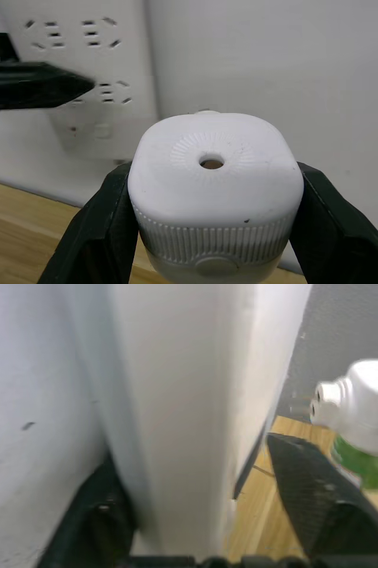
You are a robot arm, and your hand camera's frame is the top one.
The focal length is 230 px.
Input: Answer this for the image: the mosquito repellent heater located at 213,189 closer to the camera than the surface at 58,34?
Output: yes
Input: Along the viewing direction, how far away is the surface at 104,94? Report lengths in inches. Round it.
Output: Close to 7 inches.
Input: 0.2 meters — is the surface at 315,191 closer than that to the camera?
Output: yes
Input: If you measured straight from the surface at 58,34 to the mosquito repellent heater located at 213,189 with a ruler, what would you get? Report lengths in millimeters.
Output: About 150 millimeters.
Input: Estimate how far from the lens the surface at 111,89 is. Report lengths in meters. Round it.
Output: Roughly 0.17 meters from the viewpoint.
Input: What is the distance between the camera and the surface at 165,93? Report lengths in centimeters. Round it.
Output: 19 centimeters or so.
